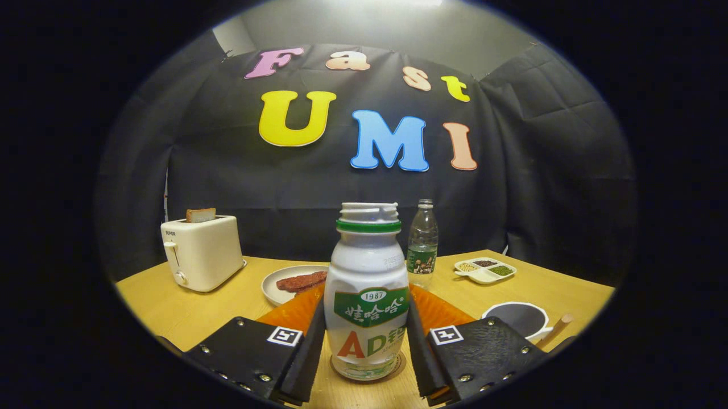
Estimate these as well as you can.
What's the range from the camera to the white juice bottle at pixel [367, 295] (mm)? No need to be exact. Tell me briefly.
Around 89 millimeters.

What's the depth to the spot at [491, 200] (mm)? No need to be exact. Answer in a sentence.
The depth is 890 millimeters.

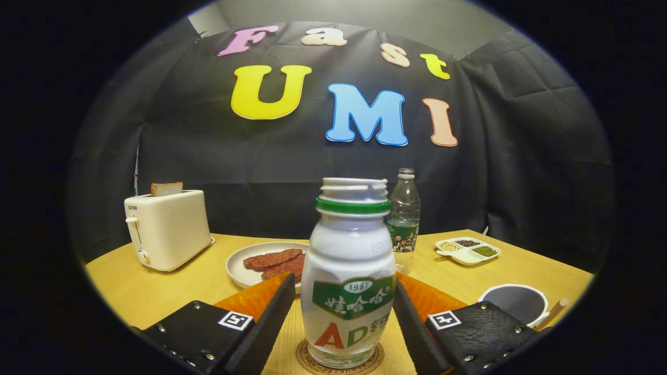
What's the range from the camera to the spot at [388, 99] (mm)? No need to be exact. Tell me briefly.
Around 708 millimeters.

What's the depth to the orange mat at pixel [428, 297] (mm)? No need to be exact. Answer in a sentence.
The depth is 84 millimeters.

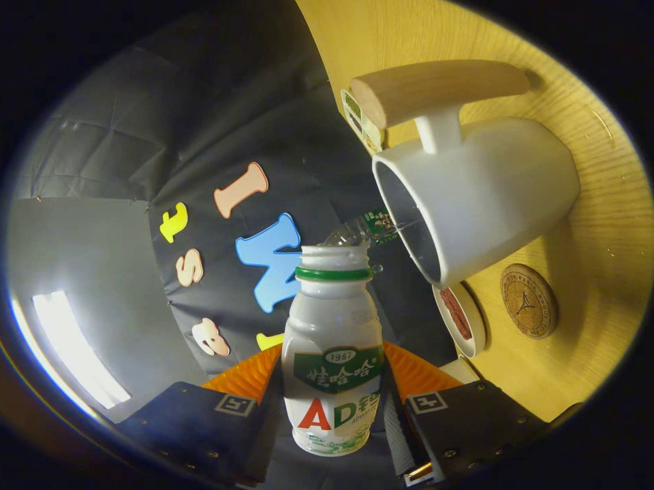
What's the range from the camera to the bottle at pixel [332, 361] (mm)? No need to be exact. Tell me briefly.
Around 89 millimeters.

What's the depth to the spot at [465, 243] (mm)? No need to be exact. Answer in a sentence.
The depth is 66 millimeters.

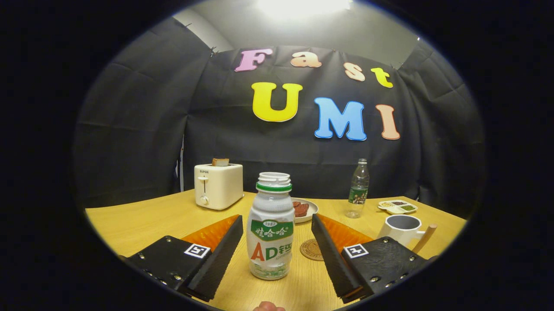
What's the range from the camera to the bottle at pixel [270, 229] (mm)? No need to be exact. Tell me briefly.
Around 123 millimeters.

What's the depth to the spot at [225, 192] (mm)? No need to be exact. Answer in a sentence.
The depth is 396 millimeters.

